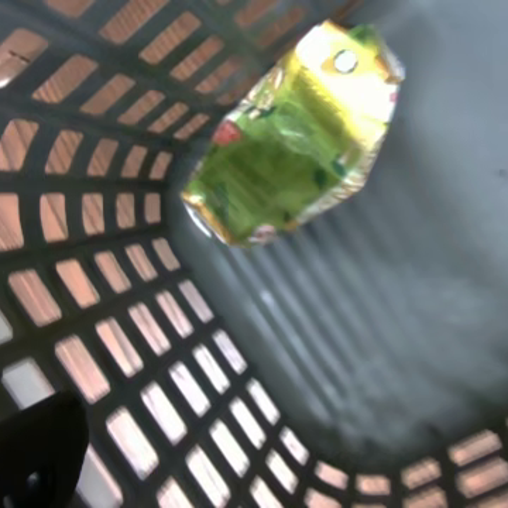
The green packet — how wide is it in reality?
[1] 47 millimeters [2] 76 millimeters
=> [2]
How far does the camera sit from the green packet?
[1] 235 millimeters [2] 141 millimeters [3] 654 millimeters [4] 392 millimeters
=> [1]
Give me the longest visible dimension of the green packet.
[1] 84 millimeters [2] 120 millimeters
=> [2]
